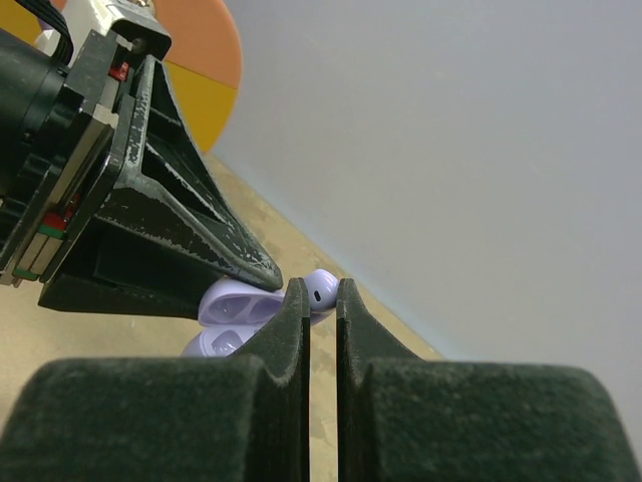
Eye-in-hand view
the spot at <612, 104> compared to the spot at <119, 57>, nearer ... the spot at <119, 57>
depth of the spot at <16, 113> ... 12.4 centimetres
further back: the spot at <284, 211> or the spot at <464, 84> ... the spot at <284, 211>
measured depth of the spot at <203, 94> ... 39.7 centimetres
distance camera to the spot at <45, 236> ... 12.6 centimetres
Euclidean distance the spot at <203, 94> to the spot at <464, 84> ... 33.0 centimetres
